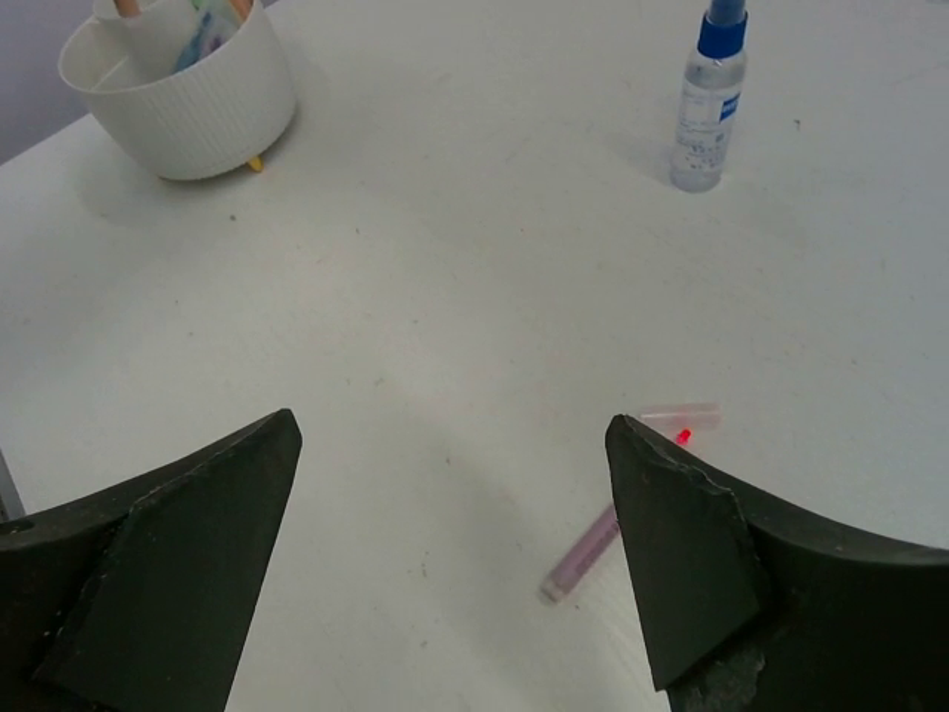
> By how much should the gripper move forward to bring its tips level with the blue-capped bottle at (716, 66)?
Approx. 9.3 inches.
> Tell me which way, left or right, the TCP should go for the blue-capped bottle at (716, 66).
Right.
